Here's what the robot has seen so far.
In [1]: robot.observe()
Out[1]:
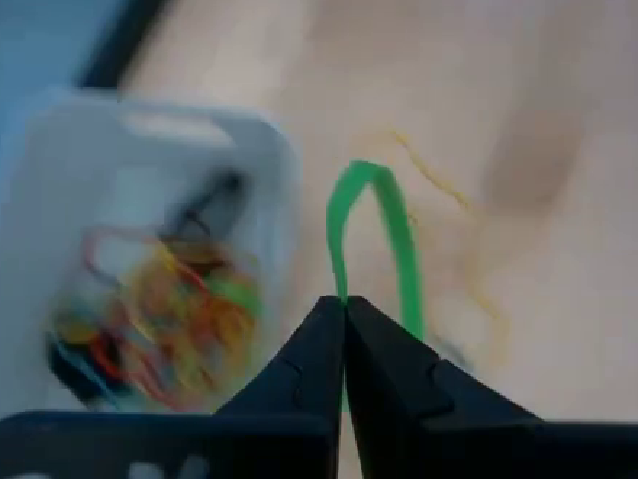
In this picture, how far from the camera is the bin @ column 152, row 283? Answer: Roughly 25.4 cm.
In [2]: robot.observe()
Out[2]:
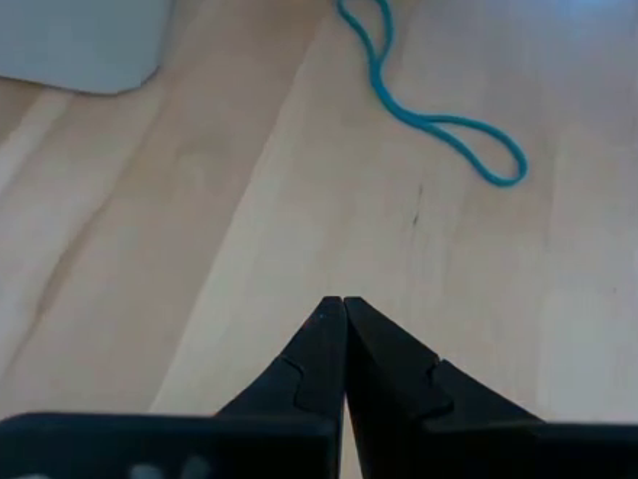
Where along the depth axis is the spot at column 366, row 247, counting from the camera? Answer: Roughly 20.0 cm.
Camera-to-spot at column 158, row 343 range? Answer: Roughly 16.2 cm.
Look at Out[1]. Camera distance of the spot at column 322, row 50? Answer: Roughly 30.8 cm.
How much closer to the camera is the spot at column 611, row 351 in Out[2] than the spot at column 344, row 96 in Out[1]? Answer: 8.6 cm.
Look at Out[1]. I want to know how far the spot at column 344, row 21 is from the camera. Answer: Roughly 31.2 cm.
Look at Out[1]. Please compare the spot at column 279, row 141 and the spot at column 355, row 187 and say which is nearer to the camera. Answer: The spot at column 279, row 141.
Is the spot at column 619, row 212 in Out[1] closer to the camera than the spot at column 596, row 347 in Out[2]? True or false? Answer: False.
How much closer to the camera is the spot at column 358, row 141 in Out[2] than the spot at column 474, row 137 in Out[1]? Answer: 7.1 cm.
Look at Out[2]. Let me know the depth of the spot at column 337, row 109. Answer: Roughly 22.4 cm.
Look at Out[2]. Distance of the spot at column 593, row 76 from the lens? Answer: Roughly 28.7 cm.
